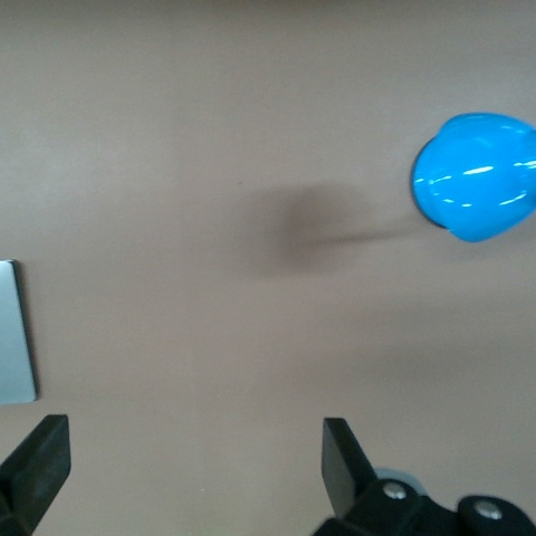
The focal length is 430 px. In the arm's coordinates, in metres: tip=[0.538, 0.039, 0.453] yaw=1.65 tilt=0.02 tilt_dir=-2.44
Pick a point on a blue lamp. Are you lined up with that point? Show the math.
Blue lamp: pixel (482, 190)
Going straight down, the gripper lands at: (221, 280)
Offset right in the image ≈ 0.231 m
Offset up in the image ≈ 0.105 m
Image right, in the arm's axes = (cos(yaw), sin(yaw)) = (cos(1.65), sin(1.65)) = (-0.079, 0.997)
Image up, in the arm's axes = (-sin(yaw), cos(yaw)) = (-0.997, -0.079)
Move = offset right × image right + offset up × image up = 0.231 × (-0.079, 0.997) + 0.105 × (-0.997, -0.079) = (-0.123, 0.222) m
Target = tip + move = (0.538, 0.039) + (-0.123, 0.222) = (0.415, 0.261) m
Distance to move = √((-0.123)² + 0.222²) = 0.254 m
Lined up (within 0.02 m)? 0.254 ≥ 0.02, so no
